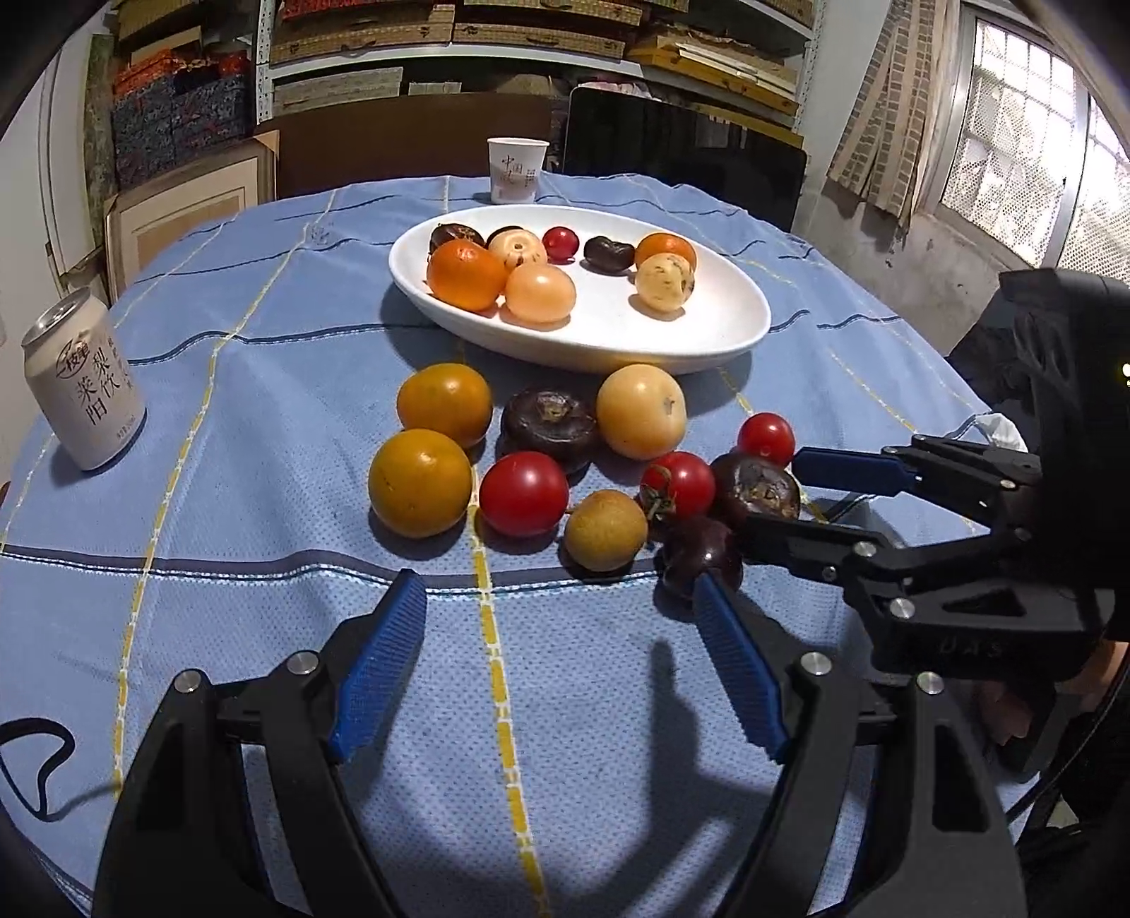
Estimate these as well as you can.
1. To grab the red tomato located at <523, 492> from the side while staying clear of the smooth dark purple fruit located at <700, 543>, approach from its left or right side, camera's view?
left
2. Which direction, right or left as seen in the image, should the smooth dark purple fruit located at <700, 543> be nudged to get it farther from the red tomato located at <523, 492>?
right
